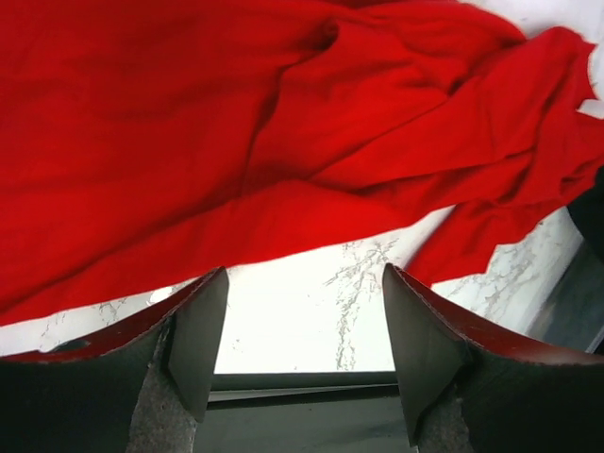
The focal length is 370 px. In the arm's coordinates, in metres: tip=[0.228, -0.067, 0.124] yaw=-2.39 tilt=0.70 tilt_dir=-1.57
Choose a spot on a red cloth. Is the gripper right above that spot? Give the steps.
Red cloth: at (183, 137)
Going straight down, the gripper lands at: (222, 202)
Offset right in the image ~ -0.018 m
Offset up in the image ~ 0.041 m
Image right, in the arm's axes = (cos(yaw), sin(yaw)) = (cos(-2.39), sin(-2.39)) = (-0.731, -0.683)
Image up, in the arm's axes = (-sin(yaw), cos(yaw)) = (0.683, -0.731)
Move = offset right * image right + offset up * image up = -0.018 * (-0.731, -0.683) + 0.041 * (0.683, -0.731) = (0.041, -0.018) m
Target = tip + move = (0.228, -0.067) + (0.041, -0.018) = (0.269, -0.085) m
Length of the move = sqrt(0.041**2 + (-0.018)**2) = 0.045 m
Lined up (within 0.02 m)? 0.045 >= 0.02, so no
